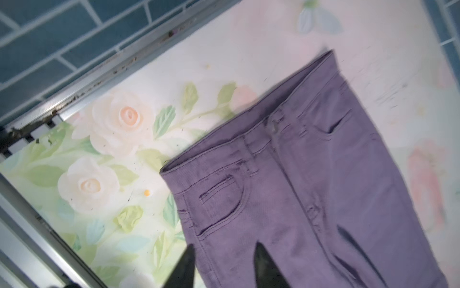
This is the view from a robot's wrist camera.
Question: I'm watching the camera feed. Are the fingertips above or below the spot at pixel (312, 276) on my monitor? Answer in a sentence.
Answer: The fingertips appear above the spot at pixel (312, 276) in the shot.

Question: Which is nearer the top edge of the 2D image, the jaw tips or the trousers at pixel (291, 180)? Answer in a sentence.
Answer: The trousers at pixel (291, 180) is nearer the top of the 2D image than the jaw tips.

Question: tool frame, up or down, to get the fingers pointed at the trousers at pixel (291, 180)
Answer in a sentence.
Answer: Shift down.

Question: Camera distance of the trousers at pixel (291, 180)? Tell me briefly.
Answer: 25.8 centimetres or so.

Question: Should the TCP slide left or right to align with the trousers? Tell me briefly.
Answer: Right.

